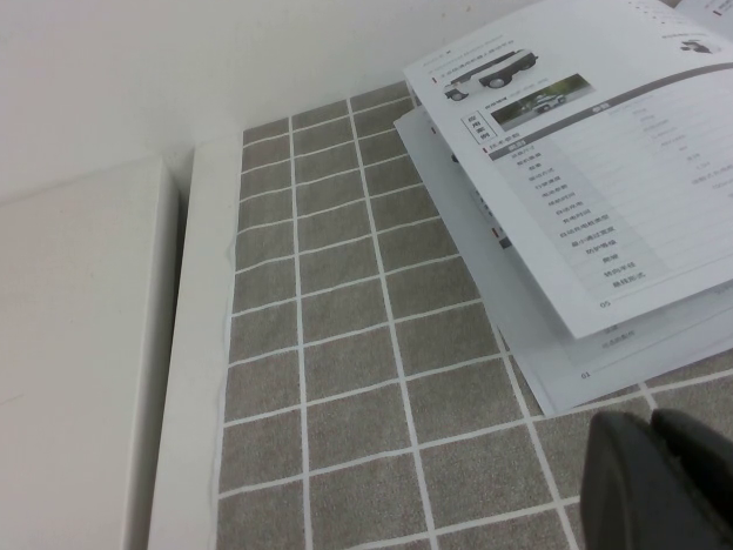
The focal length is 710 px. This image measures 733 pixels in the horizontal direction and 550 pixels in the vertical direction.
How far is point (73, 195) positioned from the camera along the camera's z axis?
586 mm

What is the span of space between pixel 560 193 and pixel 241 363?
0.192 metres

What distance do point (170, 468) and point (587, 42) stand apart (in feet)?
1.172

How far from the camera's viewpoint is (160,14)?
50.4 cm

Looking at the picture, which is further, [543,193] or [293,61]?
[293,61]

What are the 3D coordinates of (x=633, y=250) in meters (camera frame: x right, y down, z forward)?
(0.125, -0.011, 0.336)

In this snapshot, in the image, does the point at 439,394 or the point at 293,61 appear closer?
the point at 439,394

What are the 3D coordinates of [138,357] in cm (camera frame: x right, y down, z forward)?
(-13.2, 4.8, 41.1)

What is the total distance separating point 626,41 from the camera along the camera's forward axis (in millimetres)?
450

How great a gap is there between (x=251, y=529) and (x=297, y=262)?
0.583 ft

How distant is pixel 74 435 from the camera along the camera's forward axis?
1.238ft

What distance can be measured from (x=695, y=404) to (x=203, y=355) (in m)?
0.249

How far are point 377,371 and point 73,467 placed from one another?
16.2cm

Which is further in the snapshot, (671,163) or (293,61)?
(293,61)

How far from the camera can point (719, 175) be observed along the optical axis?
35.1cm

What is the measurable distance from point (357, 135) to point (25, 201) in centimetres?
28.8

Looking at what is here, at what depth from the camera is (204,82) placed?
21.44 inches

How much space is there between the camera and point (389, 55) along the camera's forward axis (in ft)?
1.824

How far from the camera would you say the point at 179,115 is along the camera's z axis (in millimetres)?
558

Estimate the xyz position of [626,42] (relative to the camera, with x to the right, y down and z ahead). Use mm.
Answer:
(162, -144, 449)

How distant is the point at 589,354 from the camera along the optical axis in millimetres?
317
